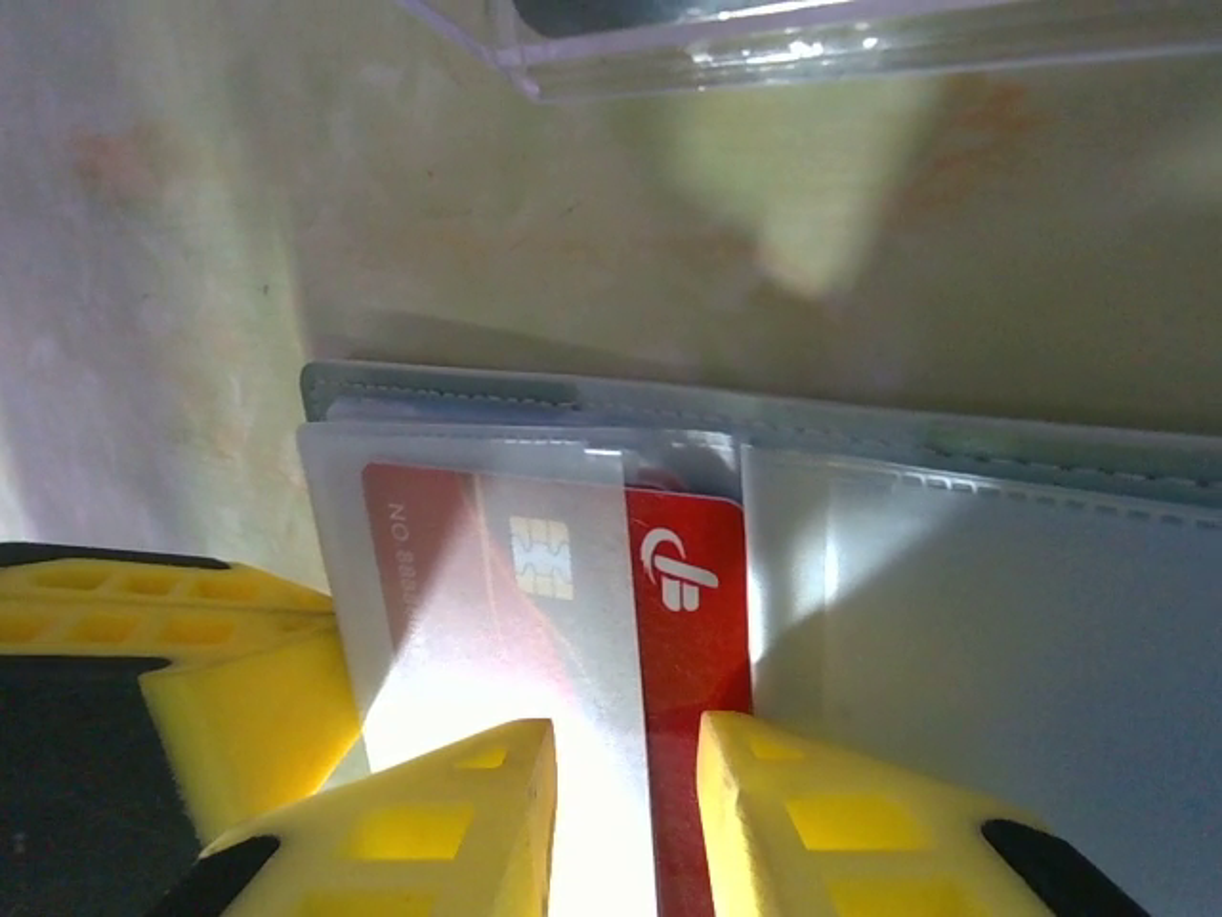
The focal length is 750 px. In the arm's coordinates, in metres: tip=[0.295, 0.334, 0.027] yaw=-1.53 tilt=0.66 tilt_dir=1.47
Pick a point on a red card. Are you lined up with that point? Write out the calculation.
Red card: pixel (688, 621)
Going straight down, the gripper lands at: (642, 740)
Gap right in the image: about 0.006 m
Gap up in the image: about 0.019 m
Image right, in the arm's axes = (cos(yaw), sin(yaw)) = (cos(-1.53), sin(-1.53)) = (0.041, -0.999)
Image up, in the arm's axes = (-sin(yaw), cos(yaw)) = (0.999, 0.041)
Move = gap right * image right + gap up * image up = 0.006 * (0.041, -0.999) + 0.019 * (0.999, 0.041) = (0.019, -0.005) m
New position = tip + move = (0.295, 0.334) + (0.019, -0.005) = (0.314, 0.329) m
Distance to move = sqrt(0.019^2 + (-0.005)^2) = 0.01965 m
Lined up (within 0.02 m)? 0.01965 < 0.02, so yes
